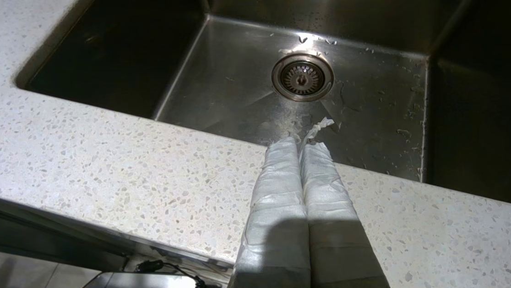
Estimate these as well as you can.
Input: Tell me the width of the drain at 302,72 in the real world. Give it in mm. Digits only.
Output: 111
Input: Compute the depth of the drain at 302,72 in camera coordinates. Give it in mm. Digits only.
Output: 549
